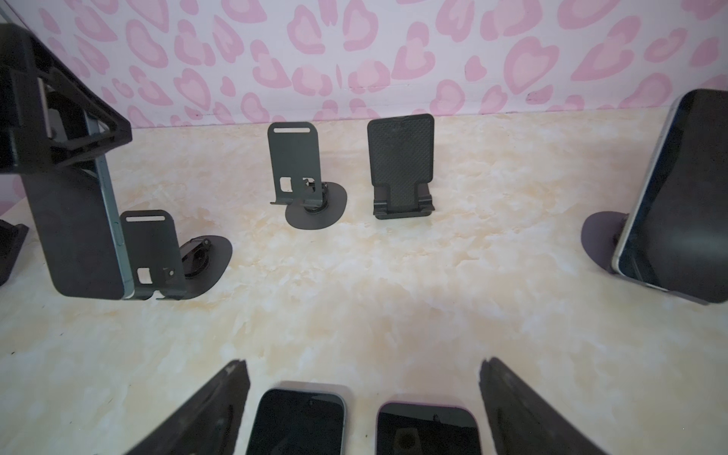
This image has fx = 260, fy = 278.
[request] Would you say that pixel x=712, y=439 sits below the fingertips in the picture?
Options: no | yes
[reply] yes
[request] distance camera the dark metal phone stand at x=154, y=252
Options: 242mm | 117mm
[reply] 242mm
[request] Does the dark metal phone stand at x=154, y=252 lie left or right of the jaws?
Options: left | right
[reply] left
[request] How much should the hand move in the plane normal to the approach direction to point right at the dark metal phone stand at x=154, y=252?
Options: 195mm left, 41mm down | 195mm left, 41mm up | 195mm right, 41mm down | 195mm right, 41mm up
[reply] 195mm left, 41mm down
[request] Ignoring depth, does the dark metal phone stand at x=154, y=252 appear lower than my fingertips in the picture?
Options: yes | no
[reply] no
